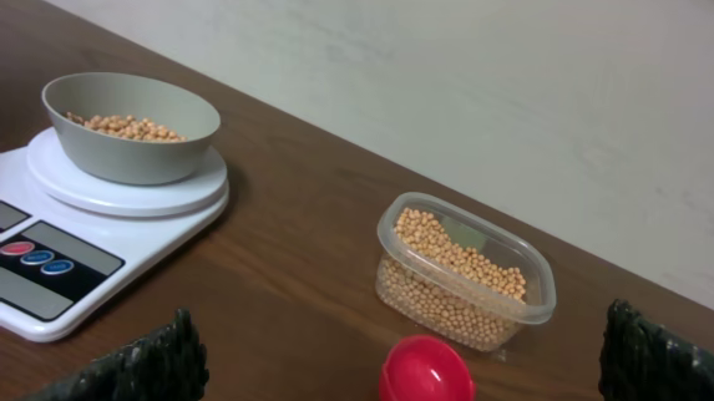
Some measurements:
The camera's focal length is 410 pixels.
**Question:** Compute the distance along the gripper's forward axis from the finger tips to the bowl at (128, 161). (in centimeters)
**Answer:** 20.0 centimeters

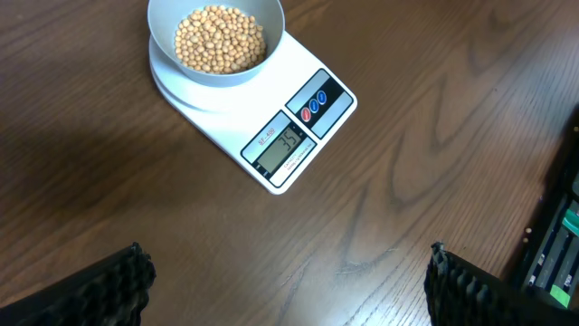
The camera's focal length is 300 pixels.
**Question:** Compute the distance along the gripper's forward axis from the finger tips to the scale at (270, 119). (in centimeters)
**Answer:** 23.1 centimeters

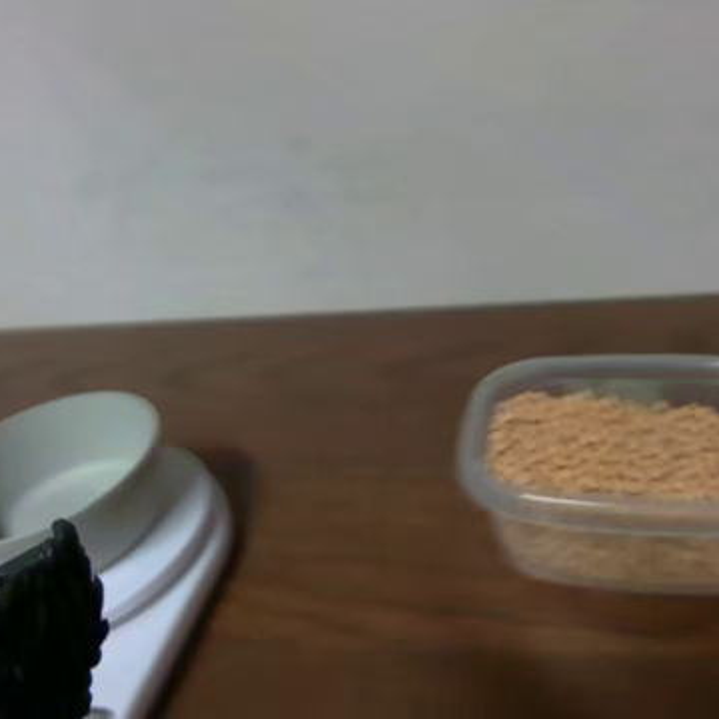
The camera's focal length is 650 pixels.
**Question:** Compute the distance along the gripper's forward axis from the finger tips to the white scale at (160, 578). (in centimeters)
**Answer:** 17.0 centimeters

